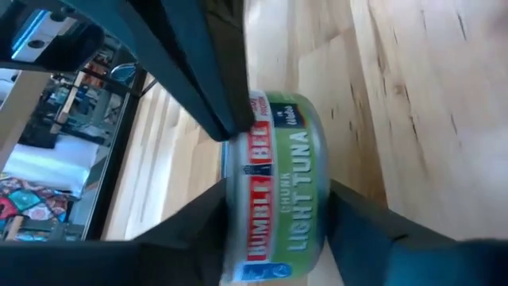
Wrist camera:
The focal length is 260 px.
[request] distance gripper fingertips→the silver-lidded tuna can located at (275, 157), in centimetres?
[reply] about 3cm
